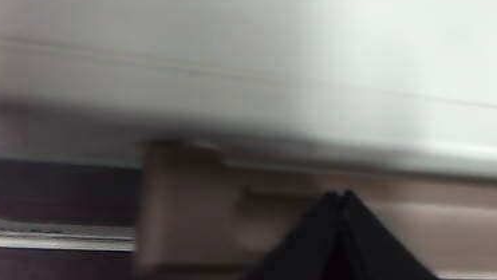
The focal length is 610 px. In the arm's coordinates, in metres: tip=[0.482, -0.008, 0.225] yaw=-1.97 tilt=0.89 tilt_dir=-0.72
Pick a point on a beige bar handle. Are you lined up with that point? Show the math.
Beige bar handle: pixel (436, 229)
Where the gripper would land if it went straight down: (333, 241)
Gap right in the image ~ 0.029 m
Gap up in the image ~ 0.007 m
Image right, in the arm's axes = (cos(yaw), sin(yaw)) = (cos(-1.97), sin(-1.97)) = (-0.389, -0.921)
Image up, in the arm's axes = (-sin(yaw), cos(yaw)) = (0.921, -0.389)
Move = gap right * image right + gap up * image up = 0.029 * (-0.389, -0.921) + 0.007 * (0.921, -0.389) = (-0.005, -0.029) m
Target = tip + move = (0.482, -0.008) + (-0.005, -0.029) = (0.477, -0.037) m
Length of the move = sqrt((-0.005)**2 + (-0.029)**2) = 0.029 m
Lined up (within 0.02 m)? 0.029 >= 0.02, so no
